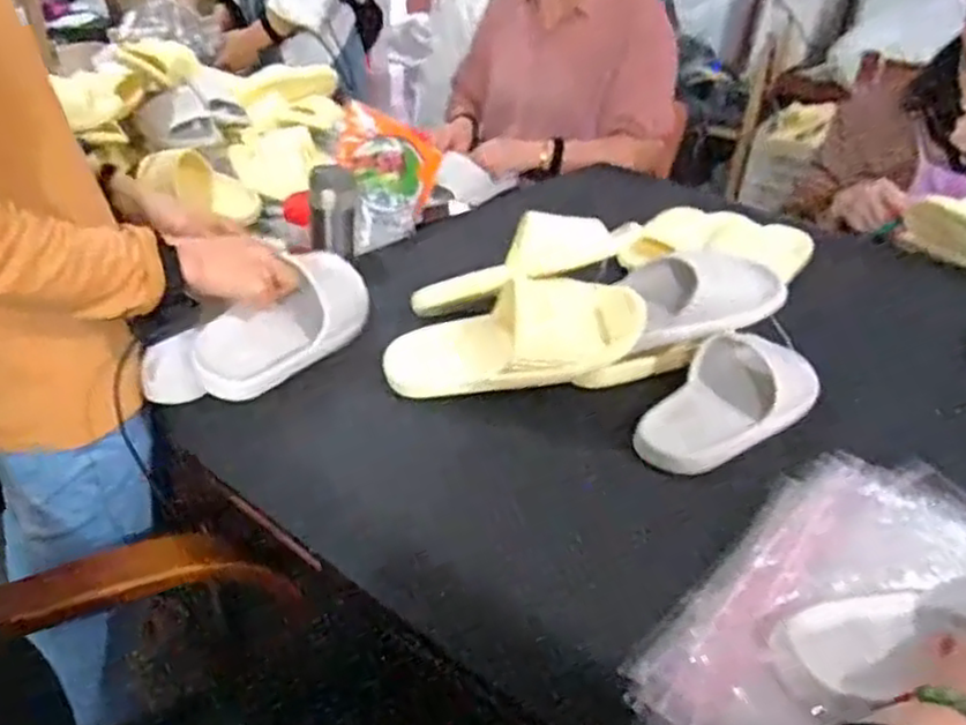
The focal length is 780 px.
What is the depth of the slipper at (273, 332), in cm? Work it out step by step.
Edge pixels: (205, 391), (357, 271)
Real size across the view ≈ 21.2 cm
Size in the image = sqrt((357 - 205)^2 + (391 - 271)^2) = 194 px
Distance from the camera = focal length * real size / size in the image = 780 * 21.2 / 194 = 85.2 cm
